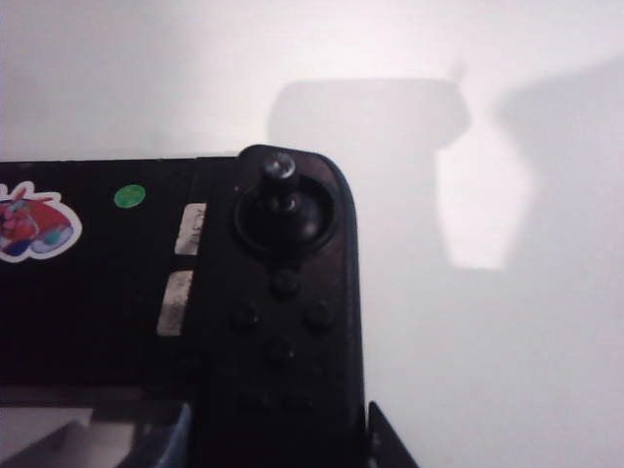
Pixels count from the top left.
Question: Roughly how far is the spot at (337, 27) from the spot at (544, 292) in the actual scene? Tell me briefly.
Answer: Roughly 15 cm.

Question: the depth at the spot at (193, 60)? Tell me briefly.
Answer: It's roughly 21 cm from the lens.

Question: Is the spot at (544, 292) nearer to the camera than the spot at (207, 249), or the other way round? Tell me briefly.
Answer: The spot at (207, 249), it seems.

